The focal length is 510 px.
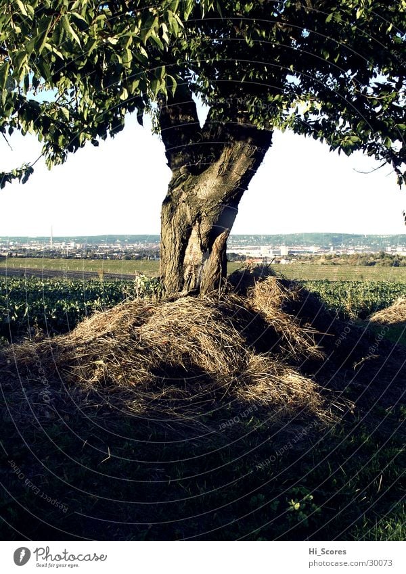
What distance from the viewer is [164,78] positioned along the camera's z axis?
5090 mm

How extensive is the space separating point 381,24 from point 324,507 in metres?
6.05

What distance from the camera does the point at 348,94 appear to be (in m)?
7.07

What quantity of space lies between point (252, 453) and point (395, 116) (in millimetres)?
4933

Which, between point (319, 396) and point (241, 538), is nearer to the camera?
point (241, 538)

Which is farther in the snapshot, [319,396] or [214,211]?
[214,211]

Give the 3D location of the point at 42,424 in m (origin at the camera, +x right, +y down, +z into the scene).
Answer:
(-1.67, 1.44, 5.31)

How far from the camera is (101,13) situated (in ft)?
17.8

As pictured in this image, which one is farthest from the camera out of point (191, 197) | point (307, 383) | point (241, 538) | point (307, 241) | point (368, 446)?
point (307, 241)

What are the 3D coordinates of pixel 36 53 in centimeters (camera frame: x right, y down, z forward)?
(-151, -212, 462)

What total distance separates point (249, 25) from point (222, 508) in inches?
218

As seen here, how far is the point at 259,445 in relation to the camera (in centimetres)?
518

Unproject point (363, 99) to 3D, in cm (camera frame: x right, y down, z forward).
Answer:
(223, -262, 709)

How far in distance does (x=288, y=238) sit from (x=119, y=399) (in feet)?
18.7

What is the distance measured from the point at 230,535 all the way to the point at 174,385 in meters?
2.48

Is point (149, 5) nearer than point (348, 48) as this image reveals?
Yes

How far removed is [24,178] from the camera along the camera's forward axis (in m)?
7.41

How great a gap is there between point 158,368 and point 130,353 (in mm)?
396

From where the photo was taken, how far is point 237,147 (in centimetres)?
744

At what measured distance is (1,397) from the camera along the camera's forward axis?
5.82 m

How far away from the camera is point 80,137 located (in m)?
7.11

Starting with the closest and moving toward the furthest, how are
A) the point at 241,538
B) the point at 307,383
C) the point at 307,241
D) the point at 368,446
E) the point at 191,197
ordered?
the point at 241,538 → the point at 368,446 → the point at 307,383 → the point at 191,197 → the point at 307,241

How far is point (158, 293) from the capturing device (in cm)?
794
